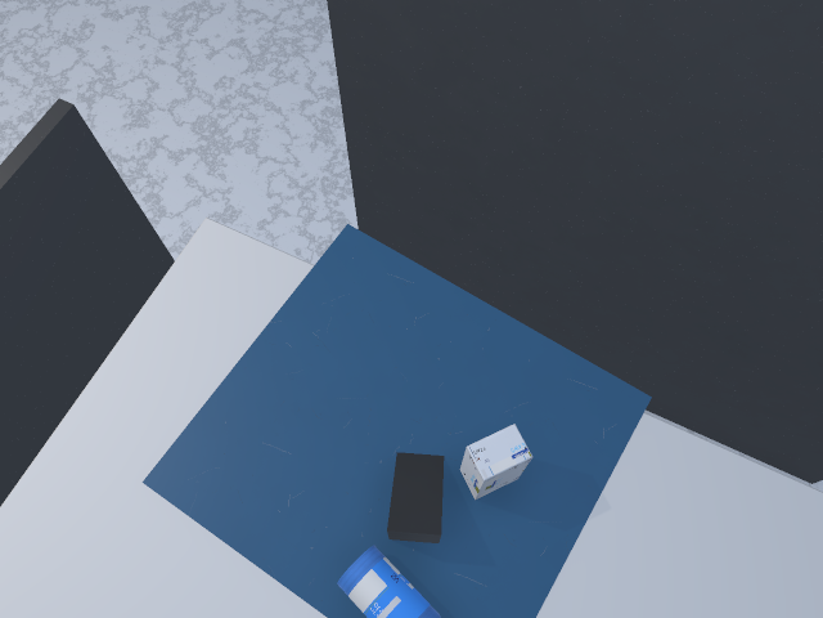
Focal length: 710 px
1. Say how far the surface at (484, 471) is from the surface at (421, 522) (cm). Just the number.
7.8
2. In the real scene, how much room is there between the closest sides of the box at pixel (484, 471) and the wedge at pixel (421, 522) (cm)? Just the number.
1.7
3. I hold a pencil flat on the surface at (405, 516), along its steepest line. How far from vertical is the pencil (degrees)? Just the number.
52
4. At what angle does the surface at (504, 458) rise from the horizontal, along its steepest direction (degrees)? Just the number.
0
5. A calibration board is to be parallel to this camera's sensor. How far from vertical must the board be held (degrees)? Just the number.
66
